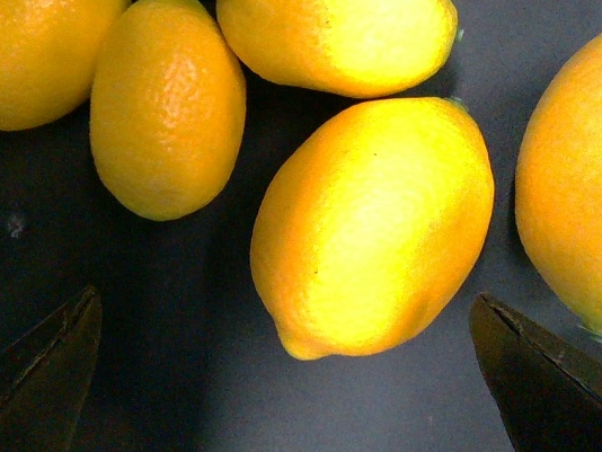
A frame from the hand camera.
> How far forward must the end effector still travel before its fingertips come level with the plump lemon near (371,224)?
0.9 inches
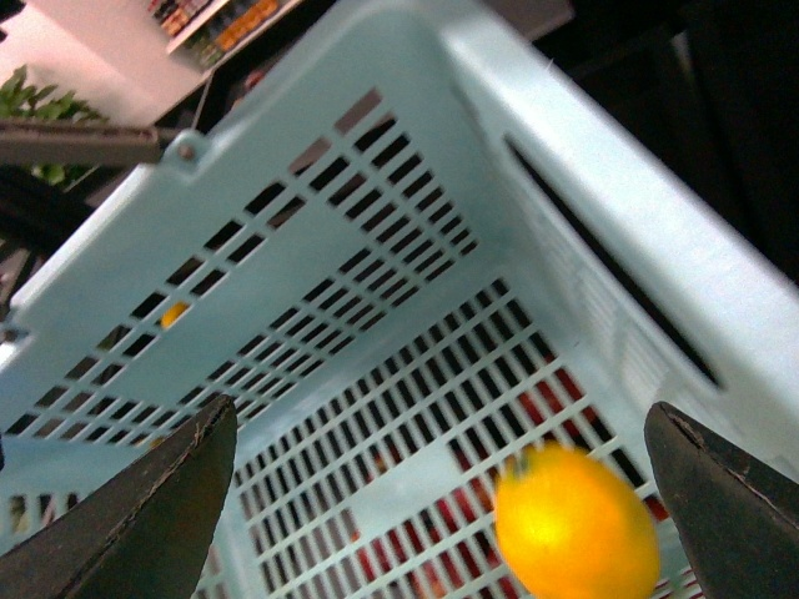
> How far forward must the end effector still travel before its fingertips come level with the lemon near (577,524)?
2.8 inches
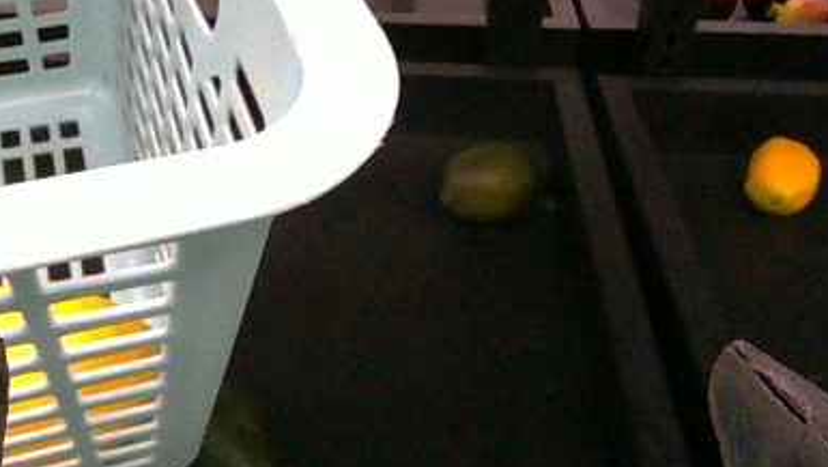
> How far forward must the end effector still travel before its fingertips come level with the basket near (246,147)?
2.2 inches
